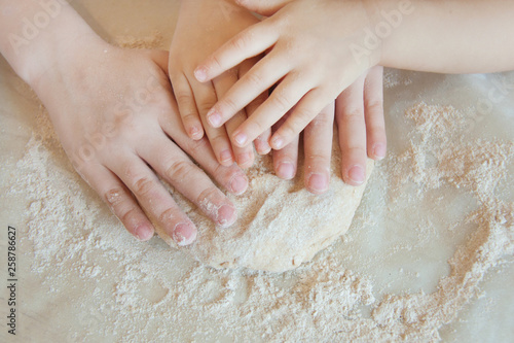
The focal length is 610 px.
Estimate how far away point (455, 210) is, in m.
0.449
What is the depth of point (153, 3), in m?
0.558
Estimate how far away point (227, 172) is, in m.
0.428
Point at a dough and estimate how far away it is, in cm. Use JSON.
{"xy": [274, 220], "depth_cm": 42.1}
